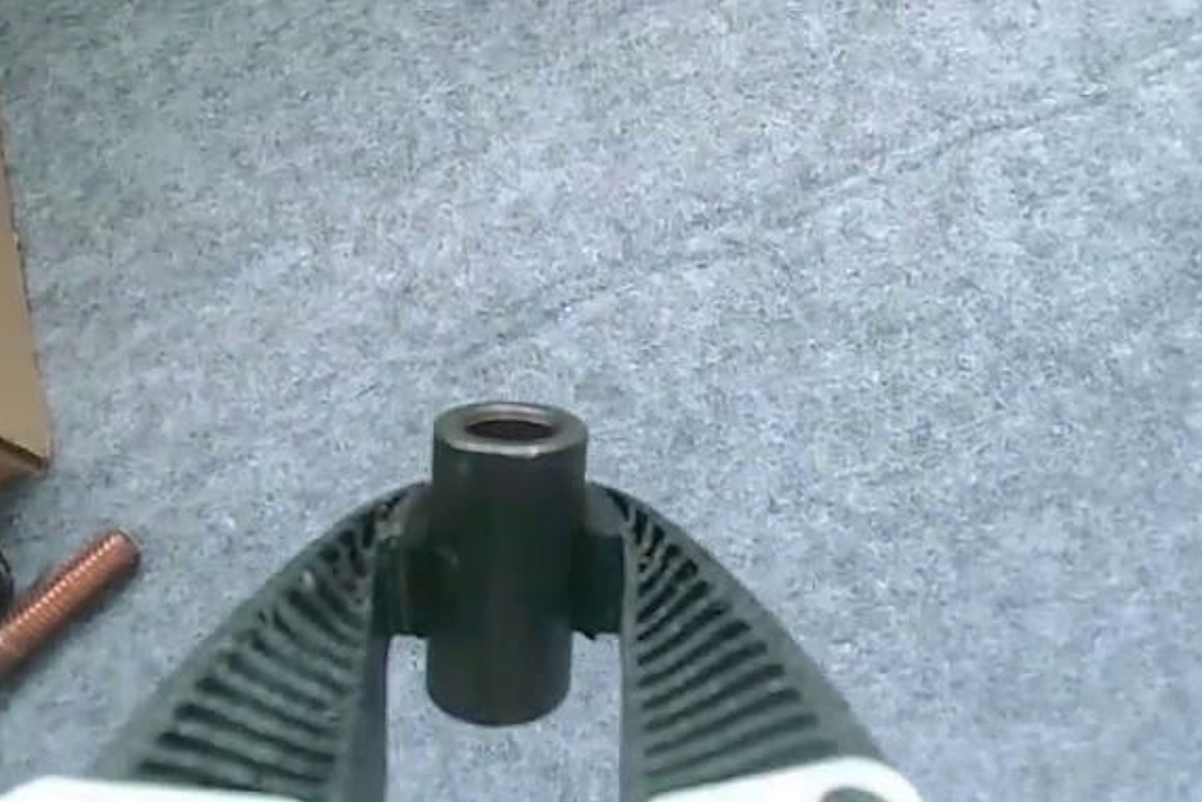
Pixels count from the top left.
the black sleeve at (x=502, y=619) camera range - 4.5 inches
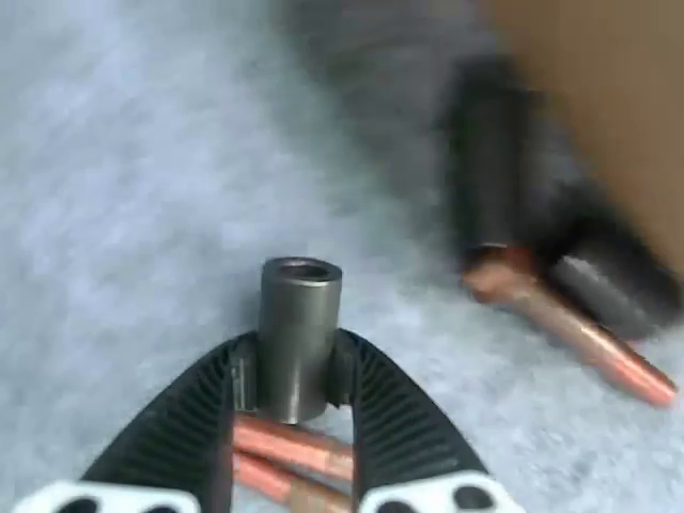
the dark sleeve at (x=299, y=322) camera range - 4.3 inches
